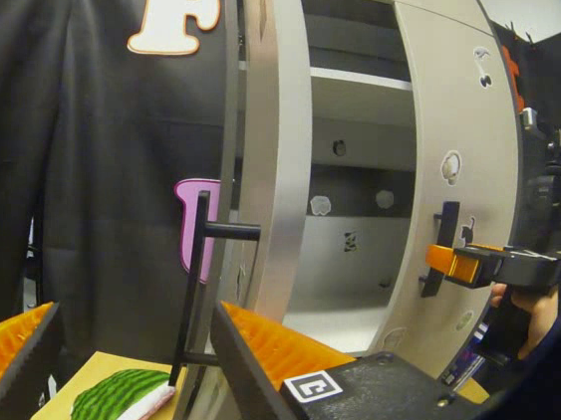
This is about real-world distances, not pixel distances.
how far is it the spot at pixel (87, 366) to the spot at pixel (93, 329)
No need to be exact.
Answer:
approx. 15 centimeters
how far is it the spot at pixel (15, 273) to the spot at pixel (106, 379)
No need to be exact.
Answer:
approx. 34 centimeters
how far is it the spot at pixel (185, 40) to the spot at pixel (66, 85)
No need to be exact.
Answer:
approx. 31 centimeters
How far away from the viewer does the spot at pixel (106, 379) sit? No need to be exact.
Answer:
approx. 55 centimeters
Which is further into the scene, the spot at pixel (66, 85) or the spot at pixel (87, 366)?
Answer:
the spot at pixel (87, 366)
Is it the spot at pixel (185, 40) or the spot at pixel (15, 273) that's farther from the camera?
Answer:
the spot at pixel (185, 40)
